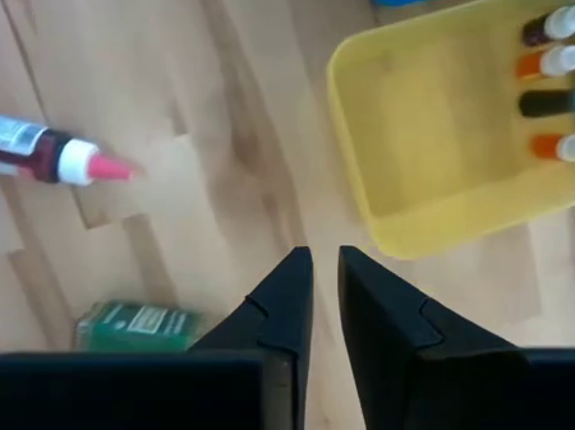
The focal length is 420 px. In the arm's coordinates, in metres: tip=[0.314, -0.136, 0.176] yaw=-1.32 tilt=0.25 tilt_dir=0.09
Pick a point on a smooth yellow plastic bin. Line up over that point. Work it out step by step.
Smooth yellow plastic bin: at (451, 181)
Spot straight below the gripper: (297, 196)
Error right in the picture ≈ 0.111 m
Error up in the picture ≈ 0.011 m
Picture right, in the arm's axes = (cos(yaw), sin(yaw)) = (cos(-1.32), sin(-1.32)) = (0.248, -0.969)
Picture up, in the arm's axes = (-sin(yaw), cos(yaw)) = (0.969, 0.248)
Move = error right * picture right + error up * picture up = 0.111 * (0.248, -0.969) + 0.011 * (0.969, 0.248) = (0.038, -0.105) m
Target = tip + move = (0.314, -0.136) + (0.038, -0.105) = (0.352, -0.241) m
Distance to move = sqrt(0.038^2 + (-0.105)^2) = 0.112 m
Lined up before moving (within 0.02 m)? 0.112 >= 0.02, so no
